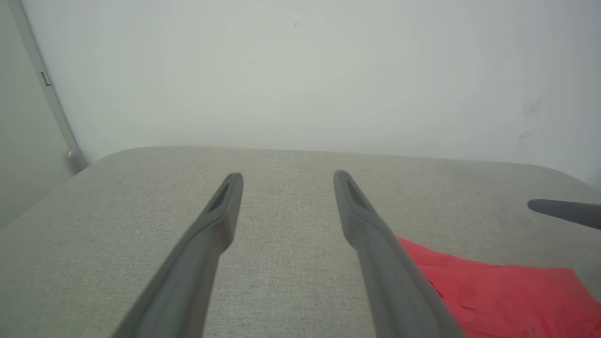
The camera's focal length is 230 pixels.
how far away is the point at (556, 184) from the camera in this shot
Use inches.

Roughly 18.1 in from the viewpoint.

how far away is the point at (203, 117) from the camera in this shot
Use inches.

Roughly 26.3 in from the viewpoint.

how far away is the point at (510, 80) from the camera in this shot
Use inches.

Roughly 25.1 in from the viewpoint.

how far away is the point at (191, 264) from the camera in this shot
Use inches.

Roughly 2.4 in from the viewpoint.

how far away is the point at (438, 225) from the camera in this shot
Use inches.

Roughly 12.5 in from the viewpoint.

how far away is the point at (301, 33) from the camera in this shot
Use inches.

Roughly 22.4 in from the viewpoint.

